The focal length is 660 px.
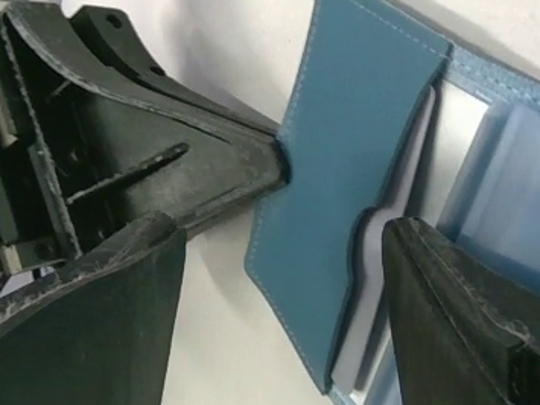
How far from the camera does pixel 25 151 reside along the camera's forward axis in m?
0.24

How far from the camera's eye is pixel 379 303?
16.5 centimetres

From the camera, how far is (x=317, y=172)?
0.19 metres

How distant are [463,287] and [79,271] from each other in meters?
0.06

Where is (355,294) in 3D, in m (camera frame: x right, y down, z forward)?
(0.022, 0.024, 0.174)

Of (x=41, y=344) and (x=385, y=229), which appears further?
(x=385, y=229)

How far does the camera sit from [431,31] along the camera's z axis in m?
0.15

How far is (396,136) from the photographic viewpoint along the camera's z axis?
0.16m

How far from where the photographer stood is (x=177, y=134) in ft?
0.72

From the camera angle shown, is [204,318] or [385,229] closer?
[385,229]

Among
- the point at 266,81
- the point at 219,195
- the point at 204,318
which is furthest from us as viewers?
the point at 204,318

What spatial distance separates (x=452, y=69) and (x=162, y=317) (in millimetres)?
83

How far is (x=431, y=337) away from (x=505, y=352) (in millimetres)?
34

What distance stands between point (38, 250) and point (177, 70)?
124 millimetres

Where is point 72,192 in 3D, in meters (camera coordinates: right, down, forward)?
(-0.069, -0.004, 0.231)

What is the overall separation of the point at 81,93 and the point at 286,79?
7.7cm

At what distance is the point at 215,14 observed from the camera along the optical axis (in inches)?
10.90

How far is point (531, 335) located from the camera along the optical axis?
0.265ft

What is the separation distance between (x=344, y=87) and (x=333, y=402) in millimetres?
88

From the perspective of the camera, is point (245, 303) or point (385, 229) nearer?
point (385, 229)

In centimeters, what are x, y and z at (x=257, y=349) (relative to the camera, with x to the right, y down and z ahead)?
(-0.4, 5.3, 24.5)

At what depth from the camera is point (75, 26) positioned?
0.865 ft

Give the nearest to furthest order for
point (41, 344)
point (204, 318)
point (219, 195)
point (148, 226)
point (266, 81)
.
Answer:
point (41, 344) < point (148, 226) < point (219, 195) < point (266, 81) < point (204, 318)
